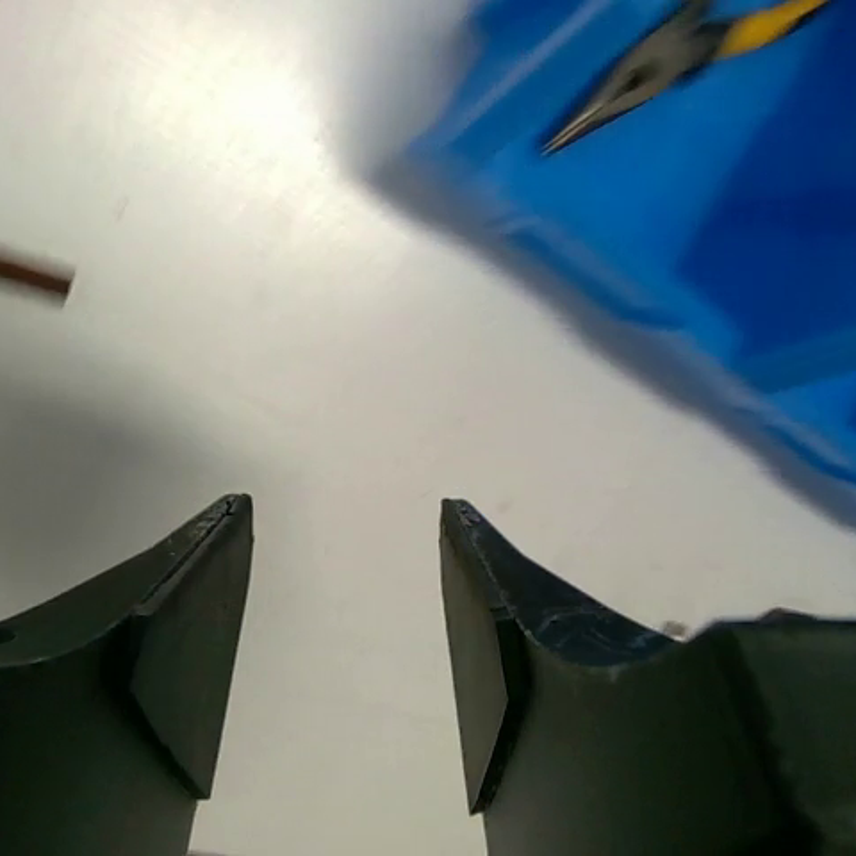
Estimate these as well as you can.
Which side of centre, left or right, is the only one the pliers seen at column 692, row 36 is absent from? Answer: left
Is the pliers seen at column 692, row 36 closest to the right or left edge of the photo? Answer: right
